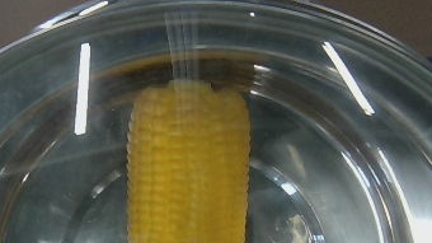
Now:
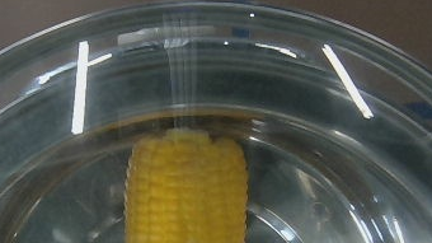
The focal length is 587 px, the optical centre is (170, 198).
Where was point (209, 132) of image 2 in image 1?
[210, 83]
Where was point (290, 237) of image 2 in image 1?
[291, 191]
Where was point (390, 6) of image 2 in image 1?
out of view
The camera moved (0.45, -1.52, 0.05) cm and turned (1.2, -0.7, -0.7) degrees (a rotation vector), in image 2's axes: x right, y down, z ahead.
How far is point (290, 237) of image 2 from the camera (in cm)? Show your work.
Same point in image 1: (291, 191)
Lens distortion: small
Without the rotation = (291, 191) rotated by (-1.2, 0.7, 0.7) degrees = (298, 205)
Disparity in y = 205 − 237 = -32 px
Pixels from centre = 205 − 198 = 7 px
Depth = (focal length × move down − pixels from centre × move ahead) / disparity = (587 × (-1.52) − 7 × 0.05) / (-32) = (-892.24 − 0.35) / (-32) = -892.59 / (-32) = 27.9 cm
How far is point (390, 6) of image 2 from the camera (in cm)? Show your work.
Same point in image 1: out of view, so can't triangulate
Estimated depth ≈ 31.1 cm
